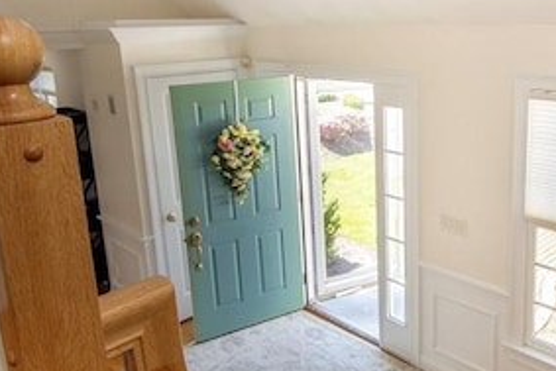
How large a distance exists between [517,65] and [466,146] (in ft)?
1.96

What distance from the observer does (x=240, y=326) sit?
14.6ft

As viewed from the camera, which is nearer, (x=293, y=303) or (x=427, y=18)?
(x=427, y=18)

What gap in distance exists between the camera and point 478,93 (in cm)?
276

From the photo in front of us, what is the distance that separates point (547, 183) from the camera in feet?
8.41

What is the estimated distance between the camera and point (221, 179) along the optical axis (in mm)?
4139

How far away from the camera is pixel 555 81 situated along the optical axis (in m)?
2.36

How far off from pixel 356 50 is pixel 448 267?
156 centimetres

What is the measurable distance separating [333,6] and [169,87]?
136 cm

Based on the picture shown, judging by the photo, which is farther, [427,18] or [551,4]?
[427,18]

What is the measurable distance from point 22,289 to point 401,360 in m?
3.61

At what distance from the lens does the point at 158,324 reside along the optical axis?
0.68 metres

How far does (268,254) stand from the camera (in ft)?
14.7

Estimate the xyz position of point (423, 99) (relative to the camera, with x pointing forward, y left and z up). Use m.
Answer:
(3.09, -0.91, 0.54)

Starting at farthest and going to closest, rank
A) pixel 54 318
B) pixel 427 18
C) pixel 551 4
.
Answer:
pixel 427 18 → pixel 551 4 → pixel 54 318

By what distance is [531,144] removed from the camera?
8.44 feet

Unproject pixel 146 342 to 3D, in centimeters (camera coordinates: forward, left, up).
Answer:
(67, 14, -17)

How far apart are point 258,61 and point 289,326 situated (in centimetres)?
213

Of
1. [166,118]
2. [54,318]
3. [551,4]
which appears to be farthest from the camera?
[166,118]

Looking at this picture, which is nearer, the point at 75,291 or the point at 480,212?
the point at 75,291

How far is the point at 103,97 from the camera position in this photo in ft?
14.1

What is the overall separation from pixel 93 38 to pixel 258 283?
2.24 metres

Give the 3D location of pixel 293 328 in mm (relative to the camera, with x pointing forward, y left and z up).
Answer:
(4408, -182, -1099)
